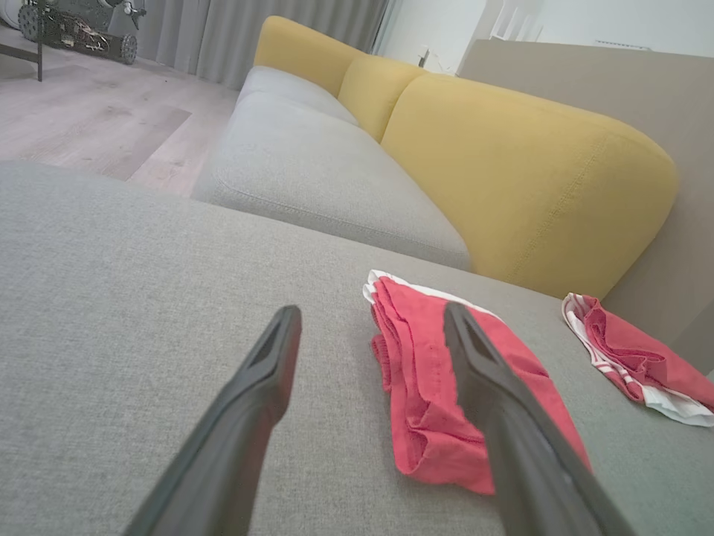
What distance is there between the surface at (444, 165) and the surface at (8, 115)? No need to be exact.
They're about 153 cm apart.
delta depth the surface at (8, 115) vs the surface at (569, 259)? No need to be exact.
Something like 57 cm.
Find the difference in distance from the camera, the surface at (197, 148) versus the surface at (444, 165). No need to be exact.
The gap is 64 cm.
Find the distance between the surface at (58, 359) and the surface at (197, 148). No need to be exact.
It's about 171 cm.
Compare the depth of the surface at (563, 53) and the surface at (58, 359); which is closer to the camera?
I'd say the surface at (58, 359).
